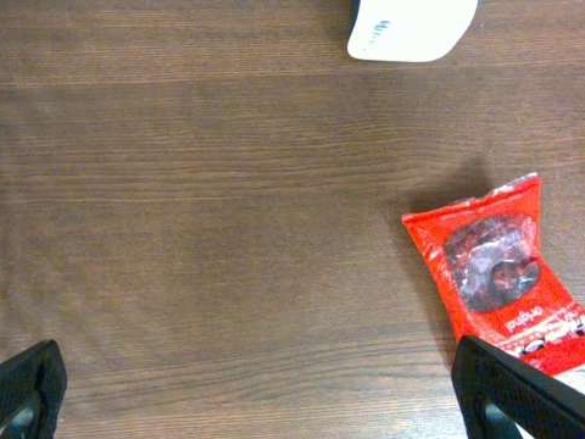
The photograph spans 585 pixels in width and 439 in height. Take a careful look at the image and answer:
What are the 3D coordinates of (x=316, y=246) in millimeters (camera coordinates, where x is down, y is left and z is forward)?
(24, -20, 345)

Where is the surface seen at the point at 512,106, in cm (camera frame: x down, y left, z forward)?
(-10.4, -20.1, 37.8)

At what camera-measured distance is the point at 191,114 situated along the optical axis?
13.45 inches

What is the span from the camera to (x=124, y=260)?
0.32 m

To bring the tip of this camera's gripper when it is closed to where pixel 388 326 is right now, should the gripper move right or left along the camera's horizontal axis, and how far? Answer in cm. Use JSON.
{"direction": "right", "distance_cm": 9.0}

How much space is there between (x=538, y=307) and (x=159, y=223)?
12.37 inches

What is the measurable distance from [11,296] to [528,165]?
46.6 centimetres

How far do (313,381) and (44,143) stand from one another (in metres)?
0.31

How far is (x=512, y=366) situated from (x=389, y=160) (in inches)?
11.53

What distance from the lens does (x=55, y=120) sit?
327 mm

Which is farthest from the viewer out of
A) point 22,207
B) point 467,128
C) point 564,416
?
point 467,128

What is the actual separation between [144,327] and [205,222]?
0.10 meters

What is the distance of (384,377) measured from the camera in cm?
34.3

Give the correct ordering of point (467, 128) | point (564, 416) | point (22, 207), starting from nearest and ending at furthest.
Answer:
point (564, 416), point (22, 207), point (467, 128)

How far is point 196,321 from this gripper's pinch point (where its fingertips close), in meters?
0.25

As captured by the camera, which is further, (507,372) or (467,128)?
(467,128)

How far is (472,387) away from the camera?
91mm

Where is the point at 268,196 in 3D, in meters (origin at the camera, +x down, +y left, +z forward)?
(-0.020, 0.021, 0.344)

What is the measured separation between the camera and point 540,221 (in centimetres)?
37.2

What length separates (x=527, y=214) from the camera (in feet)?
1.11

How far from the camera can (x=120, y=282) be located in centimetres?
32.2

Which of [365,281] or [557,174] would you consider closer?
[365,281]

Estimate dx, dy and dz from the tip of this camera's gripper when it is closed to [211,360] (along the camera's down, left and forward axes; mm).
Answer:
(84, 60, 231)

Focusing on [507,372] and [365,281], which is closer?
[507,372]

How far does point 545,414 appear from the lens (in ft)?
0.23

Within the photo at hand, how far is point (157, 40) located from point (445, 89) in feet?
0.86

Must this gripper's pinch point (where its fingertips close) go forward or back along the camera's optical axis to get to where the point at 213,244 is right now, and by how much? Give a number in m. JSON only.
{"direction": "forward", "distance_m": 0.240}
